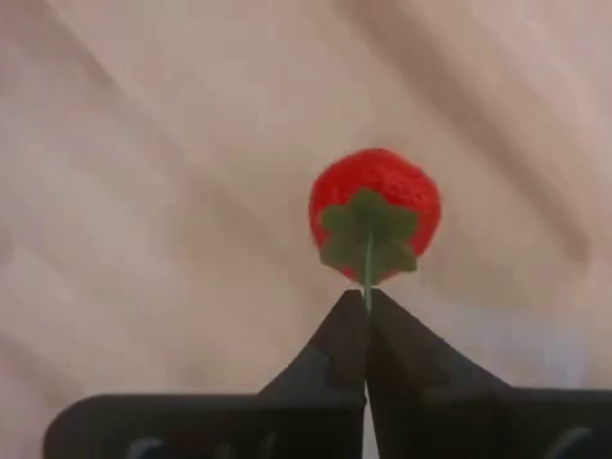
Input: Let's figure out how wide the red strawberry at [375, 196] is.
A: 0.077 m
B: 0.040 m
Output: B
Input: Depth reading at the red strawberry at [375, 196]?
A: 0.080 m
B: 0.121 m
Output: B
